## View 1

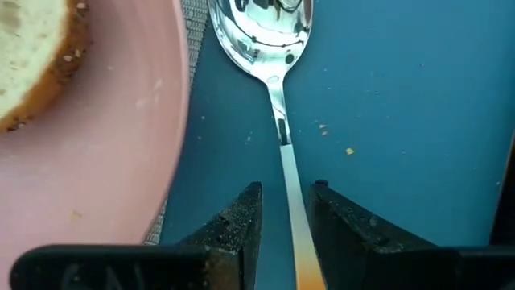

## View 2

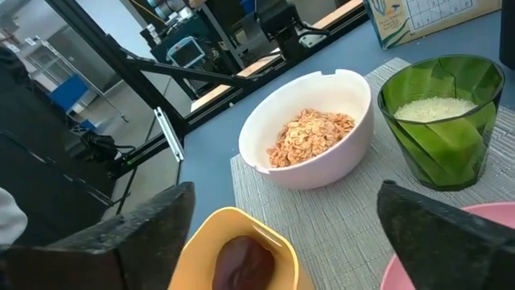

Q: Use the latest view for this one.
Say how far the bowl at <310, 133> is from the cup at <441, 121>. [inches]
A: 6.4 inches
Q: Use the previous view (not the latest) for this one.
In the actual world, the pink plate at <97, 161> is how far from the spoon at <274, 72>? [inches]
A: 3.1 inches
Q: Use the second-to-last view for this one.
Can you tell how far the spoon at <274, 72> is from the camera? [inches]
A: 4.3 inches
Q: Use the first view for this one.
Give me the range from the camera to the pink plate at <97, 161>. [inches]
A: 3.9 inches
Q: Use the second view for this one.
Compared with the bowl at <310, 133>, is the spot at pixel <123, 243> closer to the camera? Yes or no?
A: Yes
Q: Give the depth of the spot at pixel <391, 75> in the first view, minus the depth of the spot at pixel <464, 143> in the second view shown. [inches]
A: -3.6 inches
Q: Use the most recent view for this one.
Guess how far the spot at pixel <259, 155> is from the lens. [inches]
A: 14.6 inches
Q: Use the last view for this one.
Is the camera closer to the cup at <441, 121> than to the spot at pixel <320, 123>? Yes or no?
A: Yes
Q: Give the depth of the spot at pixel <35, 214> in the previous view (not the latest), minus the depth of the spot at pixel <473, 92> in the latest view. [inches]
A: -5.0 inches
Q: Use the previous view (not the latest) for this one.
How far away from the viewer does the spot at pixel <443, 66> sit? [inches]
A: 4.7 inches
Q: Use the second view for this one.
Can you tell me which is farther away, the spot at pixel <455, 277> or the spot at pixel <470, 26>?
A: The spot at pixel <470, 26>
